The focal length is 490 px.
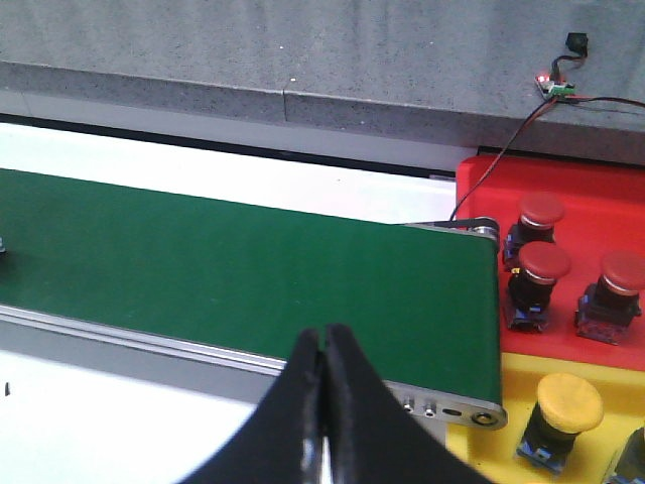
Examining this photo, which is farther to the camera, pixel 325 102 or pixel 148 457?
pixel 325 102

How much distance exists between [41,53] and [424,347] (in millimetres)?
584

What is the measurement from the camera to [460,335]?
0.345m

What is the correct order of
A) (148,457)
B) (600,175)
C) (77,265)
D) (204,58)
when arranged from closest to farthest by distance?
1. (148,457)
2. (77,265)
3. (600,175)
4. (204,58)

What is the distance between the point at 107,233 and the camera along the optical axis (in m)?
0.427

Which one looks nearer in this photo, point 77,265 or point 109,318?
point 109,318

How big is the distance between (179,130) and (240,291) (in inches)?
13.03

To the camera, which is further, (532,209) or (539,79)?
(539,79)

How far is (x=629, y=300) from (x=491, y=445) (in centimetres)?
15.2

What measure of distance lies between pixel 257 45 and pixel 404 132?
0.751 ft

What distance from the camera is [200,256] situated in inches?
15.94

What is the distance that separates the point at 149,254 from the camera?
40.8 cm

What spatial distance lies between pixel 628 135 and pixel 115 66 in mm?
562

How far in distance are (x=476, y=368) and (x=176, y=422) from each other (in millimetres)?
223

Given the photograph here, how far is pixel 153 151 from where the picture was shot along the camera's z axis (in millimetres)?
636

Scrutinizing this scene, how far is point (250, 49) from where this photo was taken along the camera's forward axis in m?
0.619

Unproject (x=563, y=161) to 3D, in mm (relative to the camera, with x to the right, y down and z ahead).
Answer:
(261, -73, 534)

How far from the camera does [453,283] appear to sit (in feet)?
1.240

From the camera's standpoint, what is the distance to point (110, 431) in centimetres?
37.4

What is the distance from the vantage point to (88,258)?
40.6cm

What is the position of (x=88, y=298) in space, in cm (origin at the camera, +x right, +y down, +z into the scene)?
(-17.4, 5.1, 37.5)

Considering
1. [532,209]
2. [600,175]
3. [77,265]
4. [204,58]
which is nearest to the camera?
[77,265]

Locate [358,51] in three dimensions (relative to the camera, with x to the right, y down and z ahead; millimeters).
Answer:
(48, -220, 614)
